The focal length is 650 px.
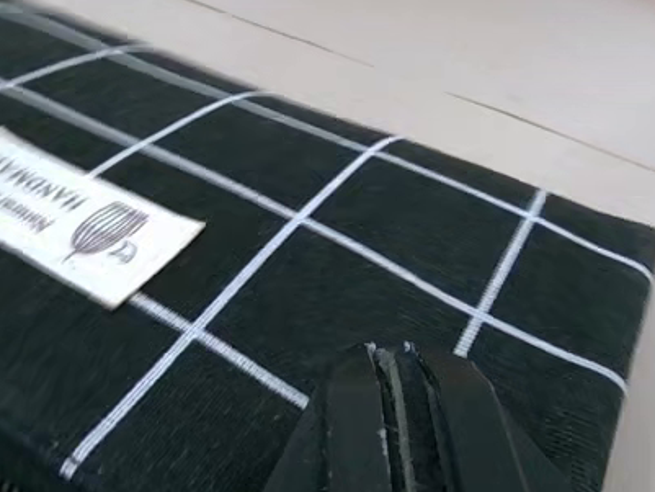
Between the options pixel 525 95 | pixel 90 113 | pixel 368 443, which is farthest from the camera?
pixel 525 95

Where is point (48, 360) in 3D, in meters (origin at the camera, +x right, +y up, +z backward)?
(-0.045, -0.019, -0.103)

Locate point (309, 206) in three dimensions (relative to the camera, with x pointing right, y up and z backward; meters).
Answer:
(-0.004, 0.008, -0.145)

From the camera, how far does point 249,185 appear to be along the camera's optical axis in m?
0.147

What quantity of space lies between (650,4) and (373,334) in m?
0.294

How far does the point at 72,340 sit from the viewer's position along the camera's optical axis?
10.7cm

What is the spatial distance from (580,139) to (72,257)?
0.164 metres

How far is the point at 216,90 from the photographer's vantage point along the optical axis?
0.182 metres

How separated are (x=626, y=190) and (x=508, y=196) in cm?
5.6

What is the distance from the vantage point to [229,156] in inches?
6.12

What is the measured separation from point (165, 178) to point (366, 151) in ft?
0.168

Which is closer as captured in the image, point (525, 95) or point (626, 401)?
point (626, 401)

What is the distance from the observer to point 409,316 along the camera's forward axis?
12.2 centimetres

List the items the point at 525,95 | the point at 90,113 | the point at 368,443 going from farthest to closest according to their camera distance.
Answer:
1. the point at 525,95
2. the point at 90,113
3. the point at 368,443

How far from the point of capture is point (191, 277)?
122 millimetres

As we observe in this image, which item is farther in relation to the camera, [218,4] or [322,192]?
[218,4]

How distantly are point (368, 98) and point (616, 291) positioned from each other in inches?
4.52

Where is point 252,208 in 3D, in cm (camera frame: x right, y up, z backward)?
(-1.6, 0.8, -14.1)

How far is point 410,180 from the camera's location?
0.158 meters

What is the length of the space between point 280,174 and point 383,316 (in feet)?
0.158

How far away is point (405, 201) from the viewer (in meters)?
0.151

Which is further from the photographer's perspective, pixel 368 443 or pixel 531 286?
pixel 531 286

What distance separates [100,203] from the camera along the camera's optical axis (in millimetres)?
135
